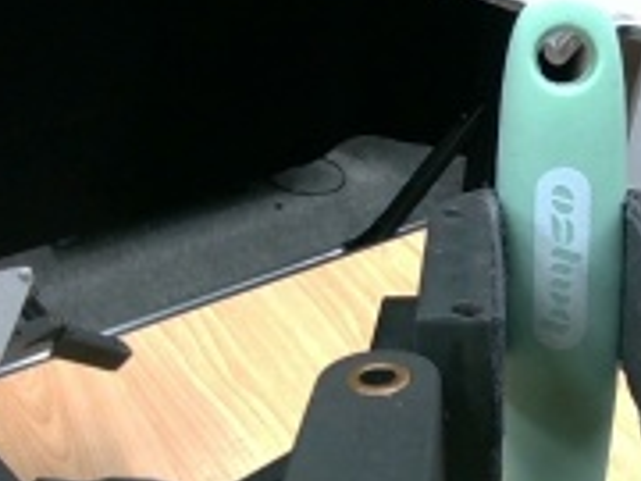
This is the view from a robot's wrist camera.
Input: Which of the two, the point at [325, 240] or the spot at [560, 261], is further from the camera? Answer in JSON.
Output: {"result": "point at [325, 240]"}
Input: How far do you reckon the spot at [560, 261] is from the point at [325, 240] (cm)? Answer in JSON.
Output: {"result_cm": 162.9}
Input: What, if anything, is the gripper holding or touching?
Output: It is holding a mint-green handle with a hole near its end.
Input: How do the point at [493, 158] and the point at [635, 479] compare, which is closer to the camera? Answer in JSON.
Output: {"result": "point at [635, 479]"}
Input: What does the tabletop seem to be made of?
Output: It seems to be made of light-coloured wood or a wood-look laminate.
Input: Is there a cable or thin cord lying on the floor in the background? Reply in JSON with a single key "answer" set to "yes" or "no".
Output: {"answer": "yes"}
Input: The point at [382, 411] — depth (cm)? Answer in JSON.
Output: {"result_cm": 6.6}
